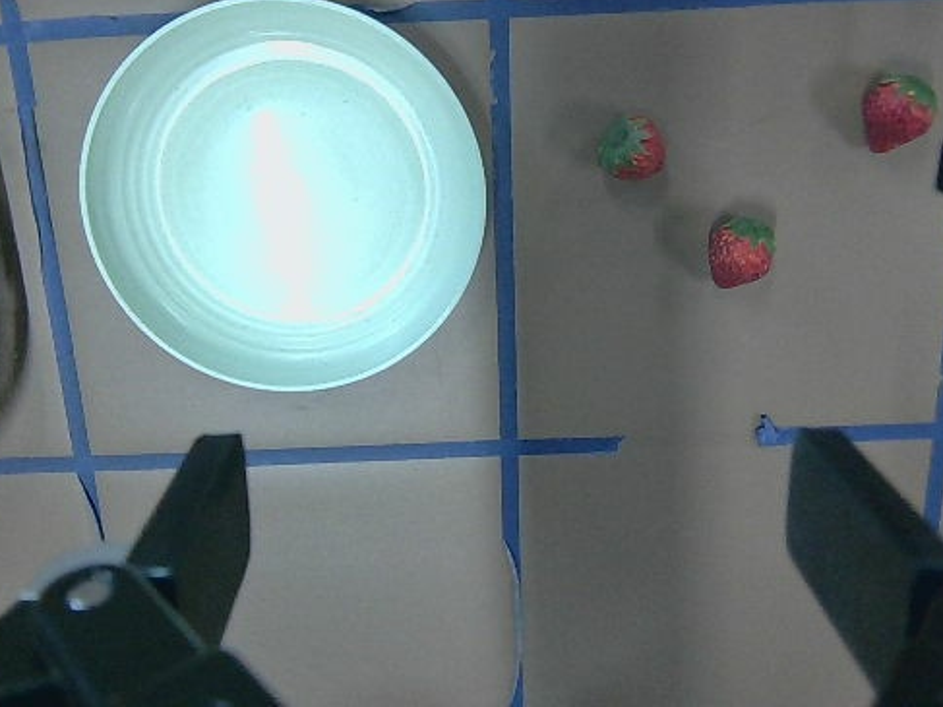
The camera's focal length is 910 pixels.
What up/down adjustment of the end effector, in its own frame, centers it on the small red strawberry at (897,107)? No need to be exact.
up 4cm
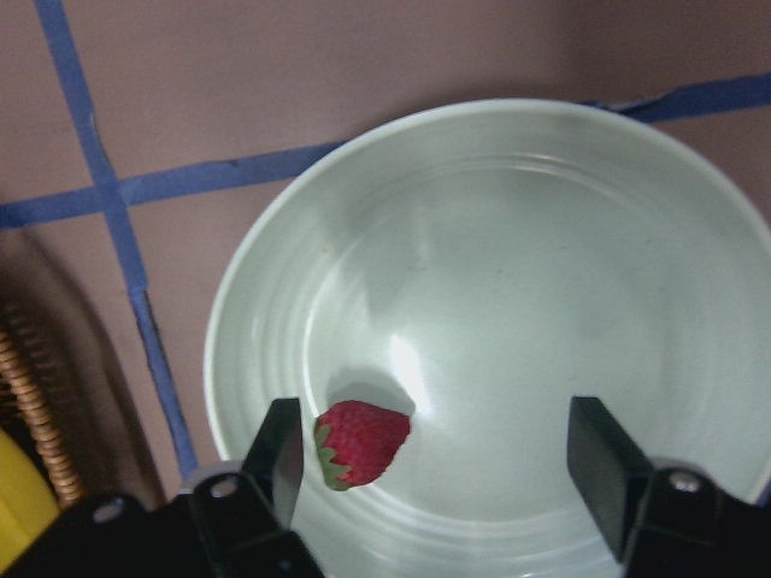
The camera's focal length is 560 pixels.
What up/down adjustment of the end effector, in its own frame, centers it on the small red strawberry? No need to be exact.
down 2cm
